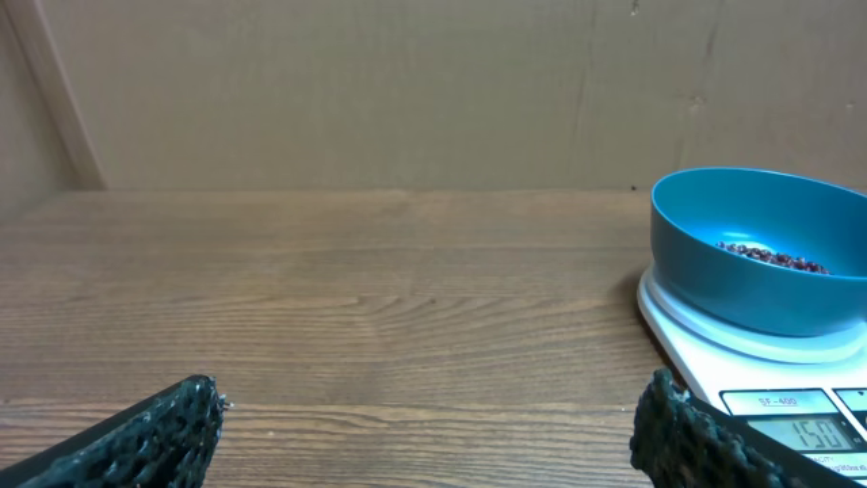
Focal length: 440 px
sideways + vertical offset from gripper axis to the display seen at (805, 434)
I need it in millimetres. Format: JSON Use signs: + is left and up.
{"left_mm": -220, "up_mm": -142}

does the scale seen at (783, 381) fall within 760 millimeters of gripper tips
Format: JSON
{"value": true}

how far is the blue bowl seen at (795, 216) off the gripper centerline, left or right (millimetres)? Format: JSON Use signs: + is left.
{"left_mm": -307}

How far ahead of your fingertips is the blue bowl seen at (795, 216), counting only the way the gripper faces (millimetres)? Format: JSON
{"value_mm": 274}

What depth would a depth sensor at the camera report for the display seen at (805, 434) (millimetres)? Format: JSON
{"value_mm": 259}

